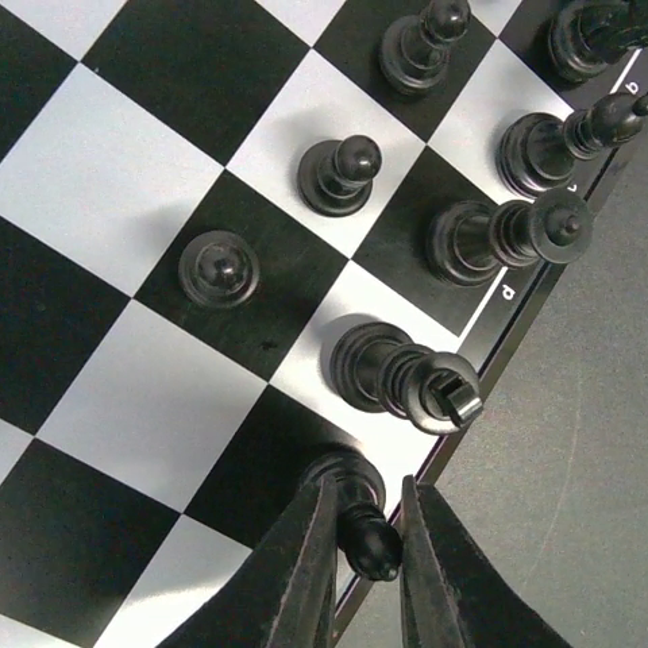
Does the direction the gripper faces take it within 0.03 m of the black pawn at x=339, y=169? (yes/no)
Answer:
no
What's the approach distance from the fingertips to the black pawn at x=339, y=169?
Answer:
around 2.3 cm
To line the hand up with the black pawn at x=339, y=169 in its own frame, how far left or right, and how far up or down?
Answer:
left 0.6 cm / up 5.6 cm
